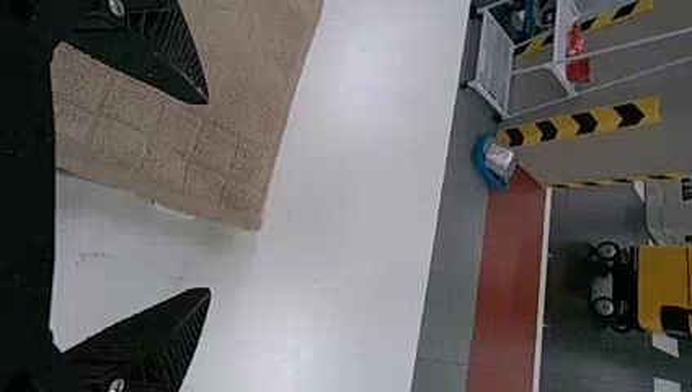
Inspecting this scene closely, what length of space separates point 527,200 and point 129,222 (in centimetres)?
270.2

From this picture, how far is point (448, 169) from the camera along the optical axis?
1.871 metres

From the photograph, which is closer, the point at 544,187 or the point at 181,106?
the point at 181,106

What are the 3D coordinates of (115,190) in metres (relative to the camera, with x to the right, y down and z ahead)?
(-0.148, -0.003, 0.221)

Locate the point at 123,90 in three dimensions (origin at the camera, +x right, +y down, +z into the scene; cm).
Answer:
(-14.1, -6.4, 21.8)

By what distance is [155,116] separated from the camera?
23.0 centimetres

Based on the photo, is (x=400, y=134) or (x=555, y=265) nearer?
(x=400, y=134)

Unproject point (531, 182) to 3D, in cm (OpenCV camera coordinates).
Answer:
(132.3, -9.1, 259.4)

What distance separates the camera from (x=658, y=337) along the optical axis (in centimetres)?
494.1

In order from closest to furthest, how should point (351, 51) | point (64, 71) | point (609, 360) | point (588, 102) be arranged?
point (64, 71) → point (351, 51) → point (588, 102) → point (609, 360)

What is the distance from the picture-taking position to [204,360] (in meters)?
0.245

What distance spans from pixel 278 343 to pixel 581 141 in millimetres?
2216

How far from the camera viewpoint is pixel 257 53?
0.286 m

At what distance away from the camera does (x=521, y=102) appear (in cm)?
215.7

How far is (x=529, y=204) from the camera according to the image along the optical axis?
8.376ft

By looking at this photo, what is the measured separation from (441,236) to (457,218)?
0.182 m

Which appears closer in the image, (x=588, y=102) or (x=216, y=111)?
(x=216, y=111)

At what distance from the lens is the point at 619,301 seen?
3.144 metres

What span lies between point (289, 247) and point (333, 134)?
0.116m

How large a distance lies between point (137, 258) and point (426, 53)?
395 mm

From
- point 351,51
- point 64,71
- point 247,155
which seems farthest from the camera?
point 351,51

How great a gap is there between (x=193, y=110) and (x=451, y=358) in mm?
1856

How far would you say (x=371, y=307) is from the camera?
1.151 ft
